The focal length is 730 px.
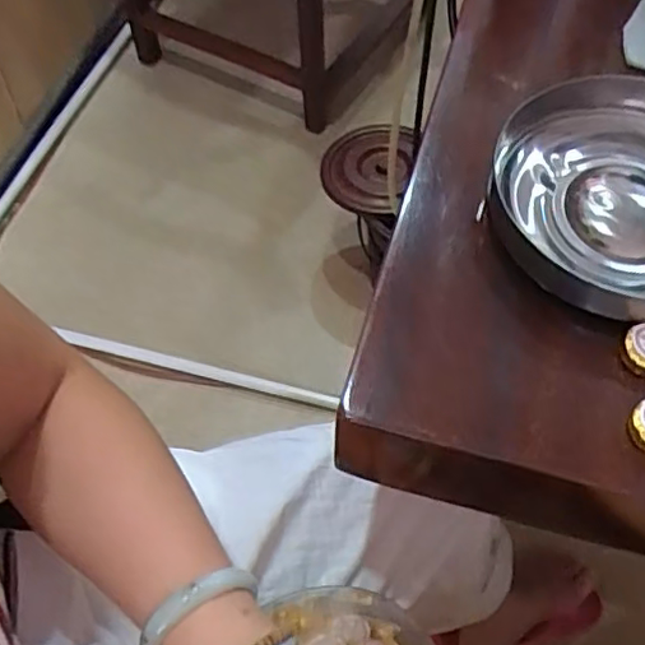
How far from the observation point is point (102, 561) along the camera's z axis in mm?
366

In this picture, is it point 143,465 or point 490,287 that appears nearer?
point 143,465

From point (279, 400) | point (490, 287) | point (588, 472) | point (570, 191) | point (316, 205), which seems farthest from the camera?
point (316, 205)

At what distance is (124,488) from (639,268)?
329 mm

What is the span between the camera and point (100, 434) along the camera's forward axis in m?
0.392

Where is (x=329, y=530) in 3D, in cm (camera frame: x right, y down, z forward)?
(0.6, 16.7, 56.7)

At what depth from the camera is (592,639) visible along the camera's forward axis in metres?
1.046

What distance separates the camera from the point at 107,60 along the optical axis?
1.495m

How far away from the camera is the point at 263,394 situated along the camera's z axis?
1201 mm

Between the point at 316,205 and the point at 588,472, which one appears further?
the point at 316,205

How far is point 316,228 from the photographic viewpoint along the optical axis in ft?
4.554

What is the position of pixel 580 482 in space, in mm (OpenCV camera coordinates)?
(136, 84, 368)

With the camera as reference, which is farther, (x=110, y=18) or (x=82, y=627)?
(x=110, y=18)

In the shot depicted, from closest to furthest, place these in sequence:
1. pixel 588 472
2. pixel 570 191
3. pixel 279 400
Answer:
1. pixel 588 472
2. pixel 570 191
3. pixel 279 400

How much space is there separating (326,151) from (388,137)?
195mm

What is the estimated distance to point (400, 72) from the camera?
56.54 inches

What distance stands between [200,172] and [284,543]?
3.429ft

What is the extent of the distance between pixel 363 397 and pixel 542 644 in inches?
29.17

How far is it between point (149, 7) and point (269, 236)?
19.66 inches

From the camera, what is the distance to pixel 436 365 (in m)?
0.407

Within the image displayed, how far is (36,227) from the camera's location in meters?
1.377

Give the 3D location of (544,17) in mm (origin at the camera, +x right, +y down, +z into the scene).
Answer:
(246, -333, 820)

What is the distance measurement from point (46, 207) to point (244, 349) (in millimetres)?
469
